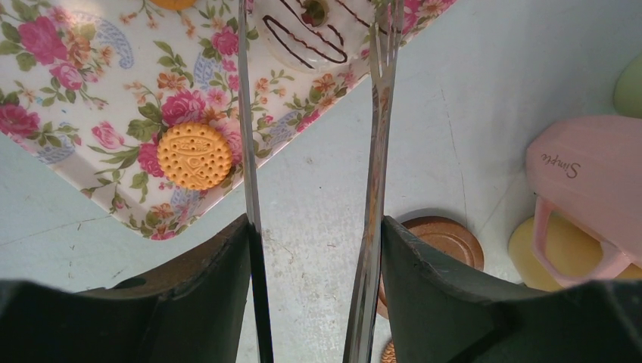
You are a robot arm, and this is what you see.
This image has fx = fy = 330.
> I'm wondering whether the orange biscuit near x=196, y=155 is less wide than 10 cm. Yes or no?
Yes.
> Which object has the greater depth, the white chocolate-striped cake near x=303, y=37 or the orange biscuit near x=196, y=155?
The orange biscuit.
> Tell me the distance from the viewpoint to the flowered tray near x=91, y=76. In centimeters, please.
20.3 cm.
